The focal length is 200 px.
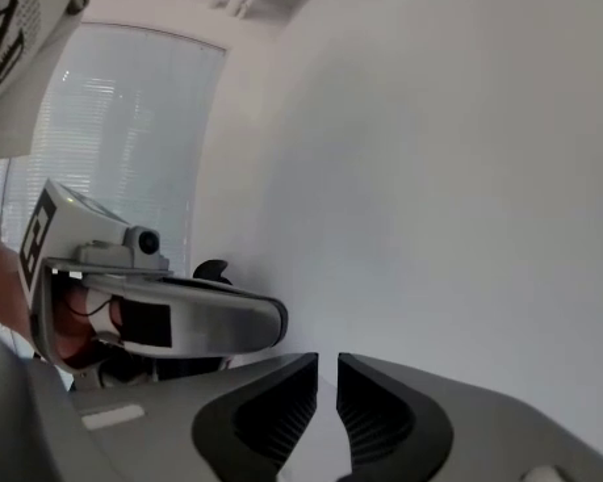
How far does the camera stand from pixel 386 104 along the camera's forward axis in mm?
418

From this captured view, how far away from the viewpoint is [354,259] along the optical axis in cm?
47.8

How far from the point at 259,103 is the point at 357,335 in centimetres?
148.1

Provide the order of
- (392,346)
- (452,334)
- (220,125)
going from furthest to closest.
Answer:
1. (220,125)
2. (392,346)
3. (452,334)

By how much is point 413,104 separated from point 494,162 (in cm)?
22.8

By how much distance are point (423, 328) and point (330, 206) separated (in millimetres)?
395

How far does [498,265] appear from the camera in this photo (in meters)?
0.222

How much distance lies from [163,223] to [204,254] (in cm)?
28.7

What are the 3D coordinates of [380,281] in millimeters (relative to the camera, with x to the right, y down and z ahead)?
(173, 89, 408)

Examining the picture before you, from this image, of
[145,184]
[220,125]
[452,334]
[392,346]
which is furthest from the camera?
[220,125]

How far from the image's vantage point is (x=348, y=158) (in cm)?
51.5

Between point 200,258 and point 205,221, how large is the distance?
0.216 m

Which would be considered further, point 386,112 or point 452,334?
point 386,112

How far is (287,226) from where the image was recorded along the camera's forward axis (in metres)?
0.756

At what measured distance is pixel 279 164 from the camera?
859 mm

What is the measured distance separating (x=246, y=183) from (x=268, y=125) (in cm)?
38.7

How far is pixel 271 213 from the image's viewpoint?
0.876m

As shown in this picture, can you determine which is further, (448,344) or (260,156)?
(260,156)

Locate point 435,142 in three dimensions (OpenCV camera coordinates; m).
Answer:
(0.257, -0.201, 0.321)

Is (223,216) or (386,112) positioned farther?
(223,216)

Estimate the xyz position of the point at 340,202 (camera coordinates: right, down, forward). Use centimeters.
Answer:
(10.6, -10.5, 52.9)

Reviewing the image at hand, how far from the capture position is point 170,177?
102.6 cm

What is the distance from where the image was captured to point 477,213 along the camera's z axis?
0.257 meters
